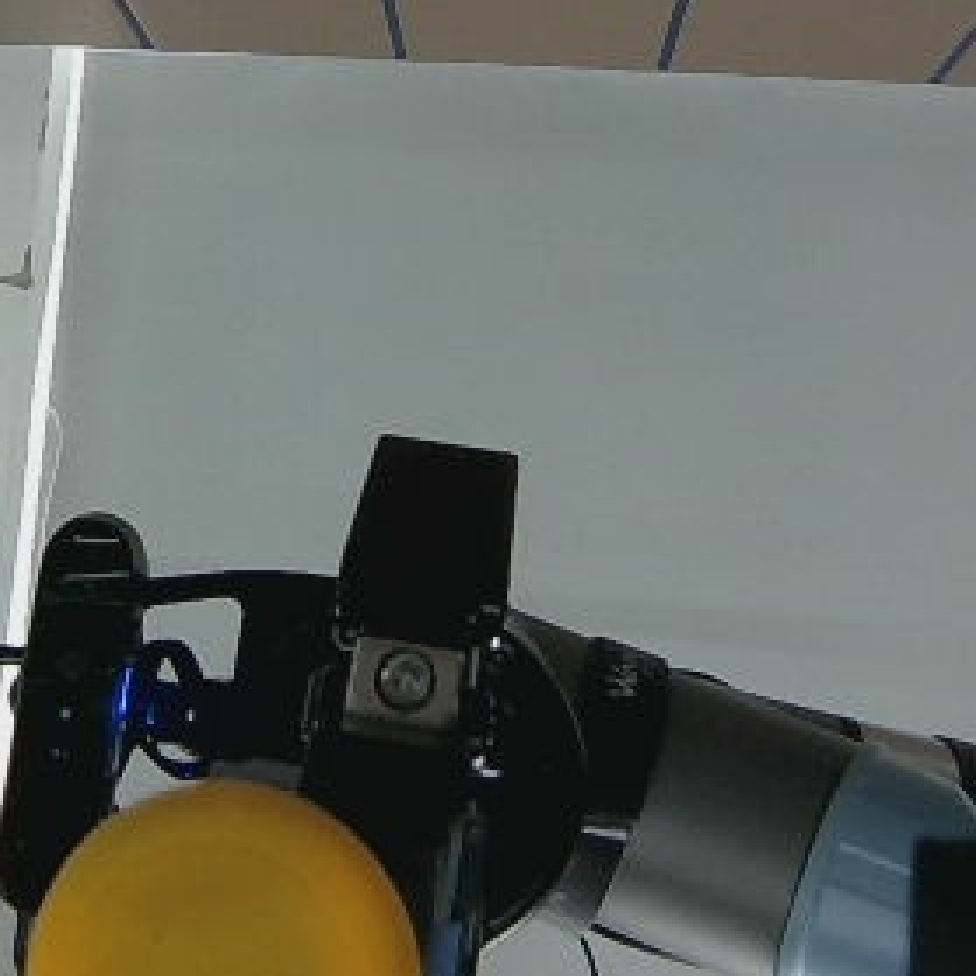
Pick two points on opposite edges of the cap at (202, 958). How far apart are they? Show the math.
Physical size ≈ 4.1 cm
Edge pixels: (29, 958), (421, 958)
Apparent size = 421 - 29 = 392 px
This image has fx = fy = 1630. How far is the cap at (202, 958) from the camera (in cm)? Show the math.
Distance = focal length * physical size / apparent size = 1630 * 4.1 / 392 = 17.0 cm
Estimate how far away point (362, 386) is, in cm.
263.6
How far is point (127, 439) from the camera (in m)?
2.665
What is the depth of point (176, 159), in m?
2.734
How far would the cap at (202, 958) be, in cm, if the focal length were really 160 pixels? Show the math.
Distance = focal length * physical size / apparent size = 160 * 4.1 / 392 = 1.7 cm
